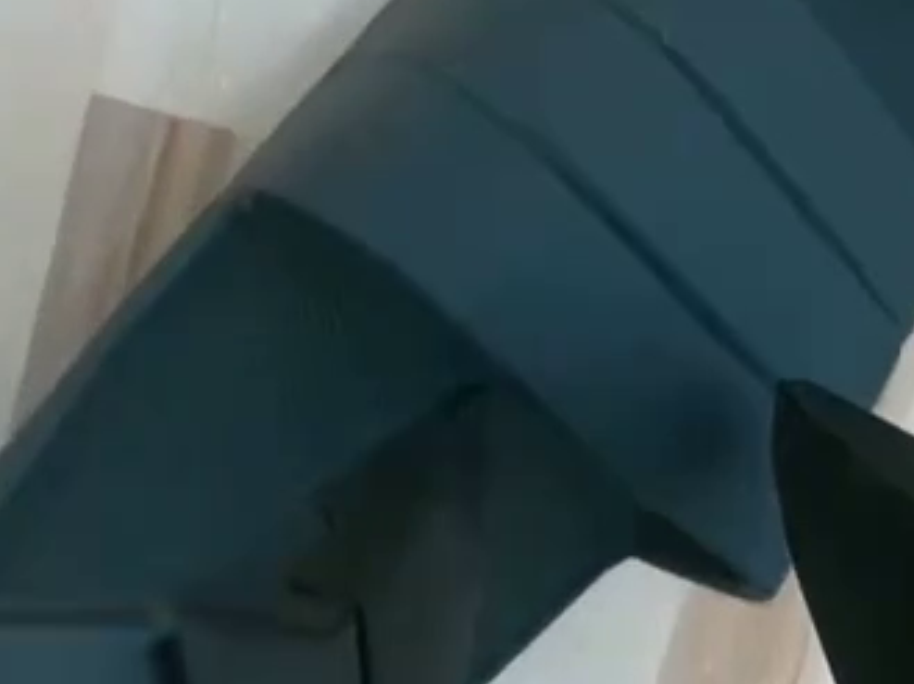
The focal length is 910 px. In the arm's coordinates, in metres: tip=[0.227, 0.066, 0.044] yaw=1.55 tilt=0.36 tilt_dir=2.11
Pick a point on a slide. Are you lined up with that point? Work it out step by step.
Slide: at (573, 285)
Going straight down, the gripper lands at: (629, 407)
Error right in the image ≈ -0.006 m
Error up in the image ≈ 0.015 m
Image right, in the arm's axes = (cos(yaw), sin(yaw)) = (cos(1.55), sin(1.55)) = (0.021, 1.000)
Image up, in the arm's axes = (-sin(yaw), cos(yaw)) = (-1.000, 0.021)
Move = error right · image right + error up · image up = -0.006 · (0.021, 1.000) + 0.015 · (-1.000, 0.021) = (-0.015, -0.006) m
Goal = tip + move = (0.227, 0.066) + (-0.015, -0.006) = (0.212, 0.060) m
Length of the move = √((-0.015)² + (-0.006)²) = 0.016 m
Lined up (within 0.02 m)? 0.016 < 0.02, so yes
